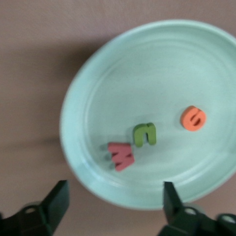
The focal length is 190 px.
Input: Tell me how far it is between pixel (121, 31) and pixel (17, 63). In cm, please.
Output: Best guess: 9.6 centimetres.
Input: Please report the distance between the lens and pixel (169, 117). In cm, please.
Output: It's 19.8 centimetres away.
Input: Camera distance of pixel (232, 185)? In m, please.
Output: Estimated at 0.248 metres.
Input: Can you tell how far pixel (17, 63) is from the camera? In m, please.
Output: 0.173 metres or so.
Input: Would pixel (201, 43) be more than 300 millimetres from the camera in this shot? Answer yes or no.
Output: no
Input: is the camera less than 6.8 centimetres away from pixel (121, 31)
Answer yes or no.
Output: no
